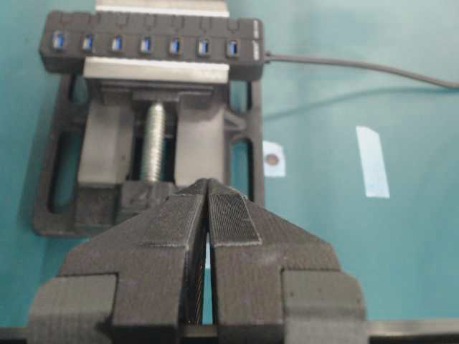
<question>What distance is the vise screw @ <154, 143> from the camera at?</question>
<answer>About 0.293 m.</answer>
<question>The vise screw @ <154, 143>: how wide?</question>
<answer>About 0.012 m.</answer>
